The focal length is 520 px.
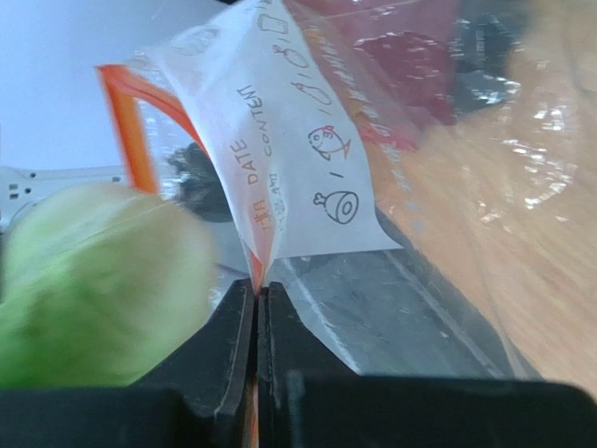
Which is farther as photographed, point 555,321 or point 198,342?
point 555,321

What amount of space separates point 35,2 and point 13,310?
2.349 feet

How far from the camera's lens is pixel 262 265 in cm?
13.9

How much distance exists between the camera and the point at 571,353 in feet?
1.126

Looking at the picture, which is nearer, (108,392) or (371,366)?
(108,392)

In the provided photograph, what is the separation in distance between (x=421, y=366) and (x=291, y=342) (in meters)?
0.398

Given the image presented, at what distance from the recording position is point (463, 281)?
0.420 m

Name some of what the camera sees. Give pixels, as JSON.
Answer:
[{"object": "red-orange zipper", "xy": [126, 120]}, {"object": "clear zip-top bag", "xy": [471, 120]}, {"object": "cabbage", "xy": [88, 288]}]

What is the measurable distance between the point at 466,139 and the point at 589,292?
141 mm

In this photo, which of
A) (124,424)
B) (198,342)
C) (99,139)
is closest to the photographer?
(124,424)

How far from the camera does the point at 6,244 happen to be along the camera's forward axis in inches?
7.37

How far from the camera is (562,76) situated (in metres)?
0.337

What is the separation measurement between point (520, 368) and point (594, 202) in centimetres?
12.9

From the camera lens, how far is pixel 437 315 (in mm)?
445

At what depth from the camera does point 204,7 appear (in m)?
0.795

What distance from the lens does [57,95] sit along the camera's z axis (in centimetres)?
79.4

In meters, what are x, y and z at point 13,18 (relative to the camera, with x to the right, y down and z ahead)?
(-0.412, -0.297, 0.706)

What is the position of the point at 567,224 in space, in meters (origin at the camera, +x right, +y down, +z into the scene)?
(0.170, 0.000, 0.340)
